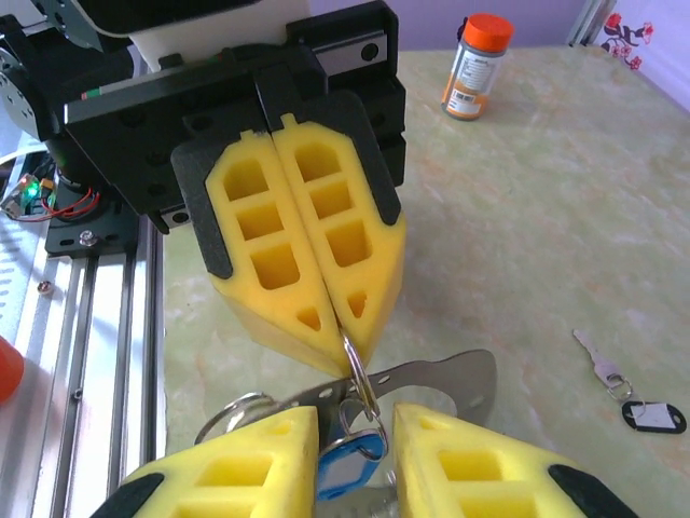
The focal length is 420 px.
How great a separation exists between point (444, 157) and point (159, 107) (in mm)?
408

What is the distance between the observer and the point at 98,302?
0.330 meters

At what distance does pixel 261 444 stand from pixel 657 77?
838 mm

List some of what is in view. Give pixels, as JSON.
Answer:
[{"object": "bent metal strip", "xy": [442, 372]}, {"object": "blue key", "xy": [347, 467]}, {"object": "keyring", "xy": [356, 368]}]

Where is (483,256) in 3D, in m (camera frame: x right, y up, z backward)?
(0.128, 0.003, -0.396)

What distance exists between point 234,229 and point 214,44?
0.207 feet

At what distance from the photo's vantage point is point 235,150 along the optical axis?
0.367ft

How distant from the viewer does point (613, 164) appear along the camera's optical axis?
1.662ft

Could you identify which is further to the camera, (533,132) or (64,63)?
(533,132)

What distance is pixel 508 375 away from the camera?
325mm

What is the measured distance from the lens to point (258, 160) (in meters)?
0.111

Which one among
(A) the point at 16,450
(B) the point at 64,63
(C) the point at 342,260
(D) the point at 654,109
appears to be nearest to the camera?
(C) the point at 342,260

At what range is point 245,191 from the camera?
0.380ft

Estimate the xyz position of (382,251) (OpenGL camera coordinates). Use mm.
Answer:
(9, 2, -107)

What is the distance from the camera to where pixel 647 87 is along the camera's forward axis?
637mm

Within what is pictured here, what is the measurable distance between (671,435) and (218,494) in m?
0.371

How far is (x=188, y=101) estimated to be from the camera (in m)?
0.119

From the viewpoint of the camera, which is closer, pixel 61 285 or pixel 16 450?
pixel 16 450
